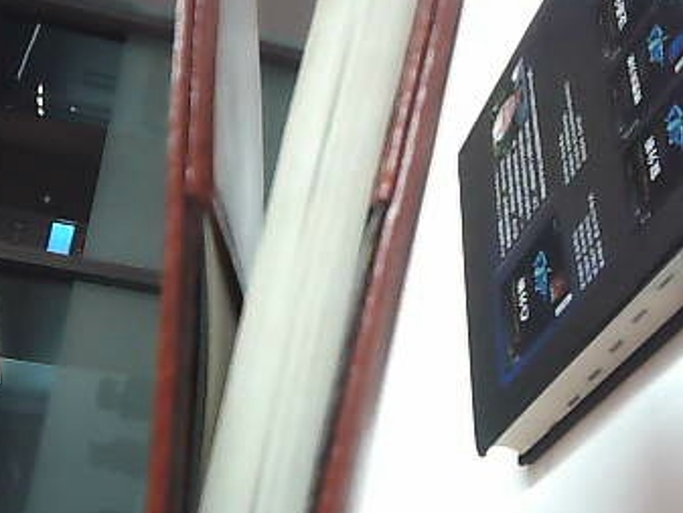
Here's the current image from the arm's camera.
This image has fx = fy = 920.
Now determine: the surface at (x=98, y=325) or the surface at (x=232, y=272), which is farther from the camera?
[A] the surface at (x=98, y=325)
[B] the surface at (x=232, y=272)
A
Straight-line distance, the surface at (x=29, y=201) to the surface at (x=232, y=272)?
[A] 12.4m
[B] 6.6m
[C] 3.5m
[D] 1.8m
C
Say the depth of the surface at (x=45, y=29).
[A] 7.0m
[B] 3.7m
B
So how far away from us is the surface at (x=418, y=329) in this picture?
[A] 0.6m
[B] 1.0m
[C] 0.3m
A
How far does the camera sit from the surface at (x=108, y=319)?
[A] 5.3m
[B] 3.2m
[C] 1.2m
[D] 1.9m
B
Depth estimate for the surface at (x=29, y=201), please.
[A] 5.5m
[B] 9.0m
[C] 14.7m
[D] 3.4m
D
